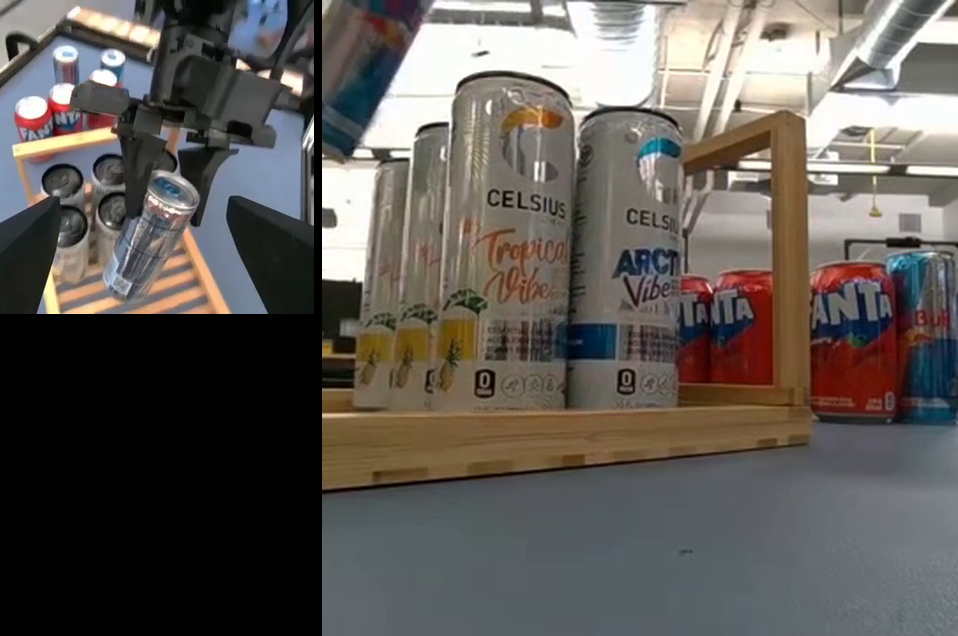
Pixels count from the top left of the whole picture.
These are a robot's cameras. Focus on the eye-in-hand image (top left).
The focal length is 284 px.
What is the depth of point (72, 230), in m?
0.323
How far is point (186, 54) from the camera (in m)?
0.210
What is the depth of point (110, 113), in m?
0.200
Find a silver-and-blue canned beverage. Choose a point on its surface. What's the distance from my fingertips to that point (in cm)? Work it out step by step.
Where the fingertips would meet: at (143, 209), depth ≈ 11.0 cm
Silver-and-blue canned beverage: at (143, 240), depth ≈ 22.7 cm
Ahead = object depth - fingertip depth = 22.7 - 11.0 = 11.7 cm
Right of the fingertips ≈ 1.1 cm
Down from the fingertips ≈ 4.5 cm
Total distance = sqrt(ahead^2 + right^2 + down^2) = sqrt(11.7^2 + 1.1^2 + 4.5^2) = 12.6 cm
